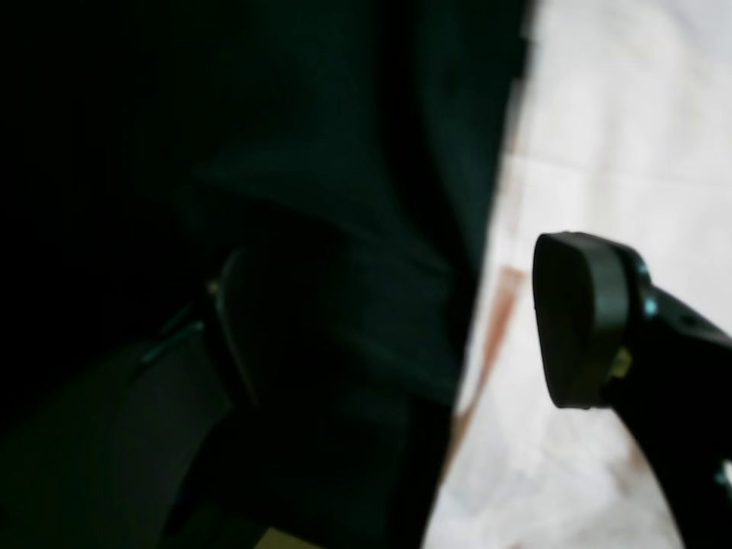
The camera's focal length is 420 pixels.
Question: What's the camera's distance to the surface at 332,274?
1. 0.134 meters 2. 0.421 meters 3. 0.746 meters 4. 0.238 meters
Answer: 4. 0.238 meters

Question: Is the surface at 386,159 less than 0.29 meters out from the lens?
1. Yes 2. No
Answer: 1. Yes

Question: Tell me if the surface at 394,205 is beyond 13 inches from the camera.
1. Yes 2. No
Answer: 2. No

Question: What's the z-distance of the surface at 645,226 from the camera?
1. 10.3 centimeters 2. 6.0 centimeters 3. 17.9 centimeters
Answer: 3. 17.9 centimeters

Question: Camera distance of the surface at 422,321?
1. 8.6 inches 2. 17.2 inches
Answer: 1. 8.6 inches

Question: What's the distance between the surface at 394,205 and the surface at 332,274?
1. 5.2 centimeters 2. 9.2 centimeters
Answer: 1. 5.2 centimeters

